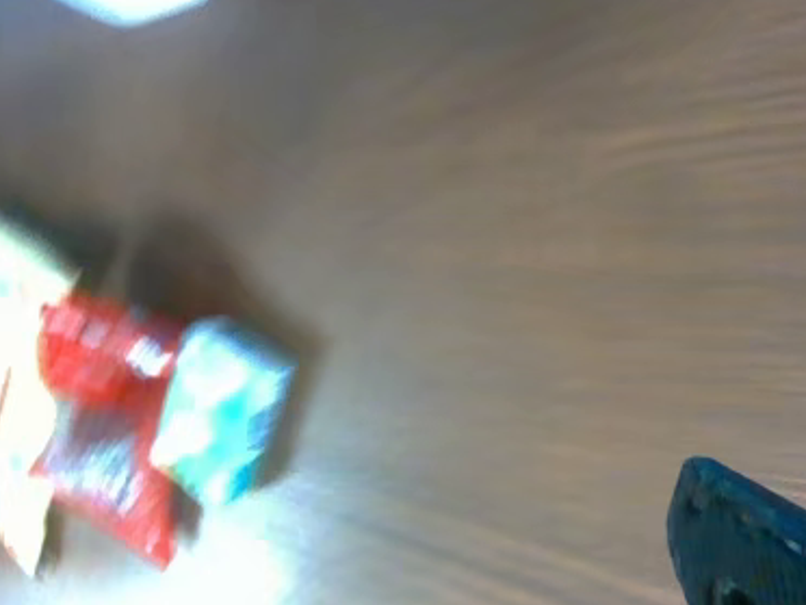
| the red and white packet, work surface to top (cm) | 4.7 |
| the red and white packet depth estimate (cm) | 38.0 |
